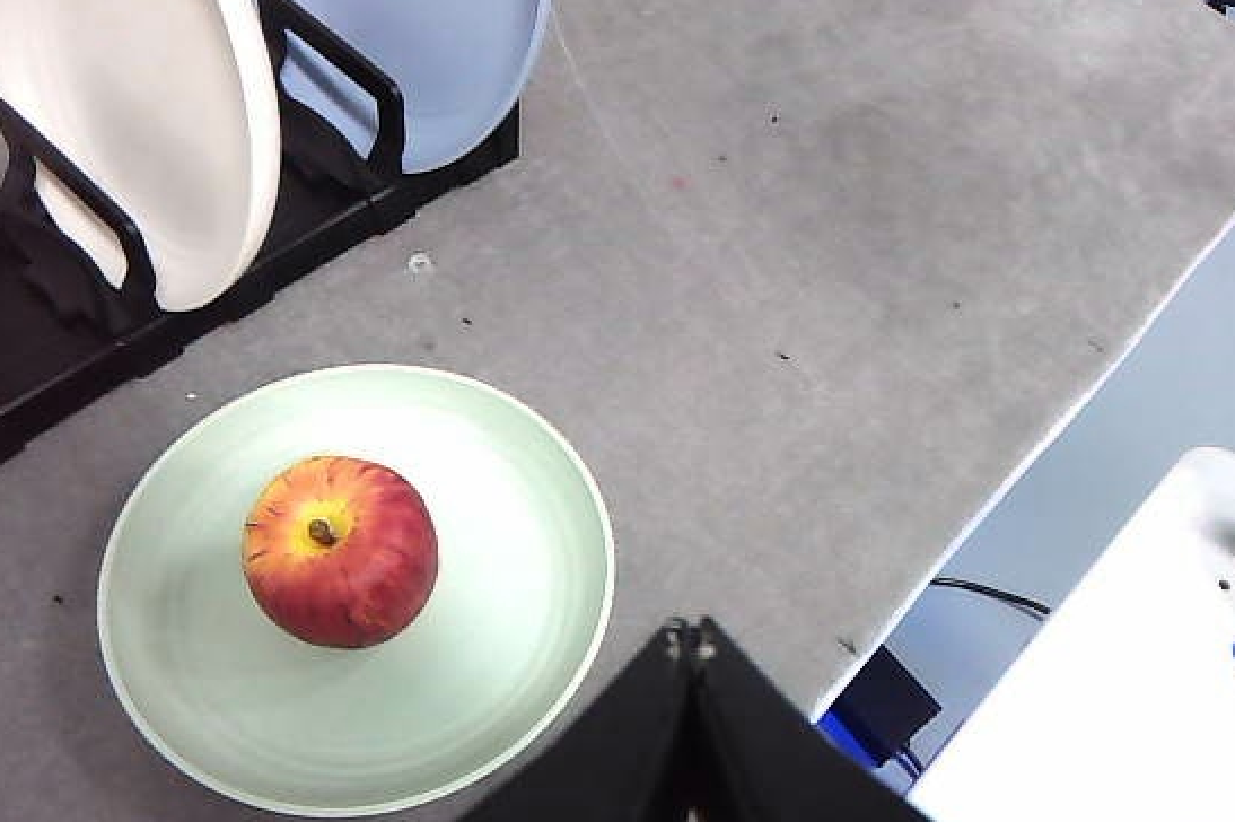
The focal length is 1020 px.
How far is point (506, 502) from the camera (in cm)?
46.0
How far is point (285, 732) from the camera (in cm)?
39.6
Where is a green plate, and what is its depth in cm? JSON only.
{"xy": [495, 583], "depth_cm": 44.1}
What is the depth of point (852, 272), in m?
0.581
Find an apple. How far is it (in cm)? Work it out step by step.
Location: (339, 549)
Edge pixels: (340, 457), (340, 649)
Size in the image = 649 - 457 = 192 px
Physical size: about 7.3 cm
Depth = focal length * physical size / size in the image = 1020 * 7.3 / 192 = 38.8 cm
